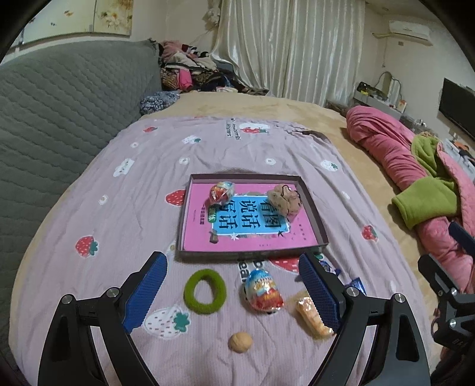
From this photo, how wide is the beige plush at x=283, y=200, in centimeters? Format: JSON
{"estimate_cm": 8.4}

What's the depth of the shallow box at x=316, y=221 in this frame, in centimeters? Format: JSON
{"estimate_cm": 40.3}

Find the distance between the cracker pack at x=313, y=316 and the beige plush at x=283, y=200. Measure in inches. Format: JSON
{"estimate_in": 10.2}

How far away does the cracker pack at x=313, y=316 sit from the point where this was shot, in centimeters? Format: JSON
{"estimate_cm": 23.2}

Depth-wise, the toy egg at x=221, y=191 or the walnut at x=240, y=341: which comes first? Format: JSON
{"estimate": "walnut"}

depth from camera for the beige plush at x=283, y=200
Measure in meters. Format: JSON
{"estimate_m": 0.411}

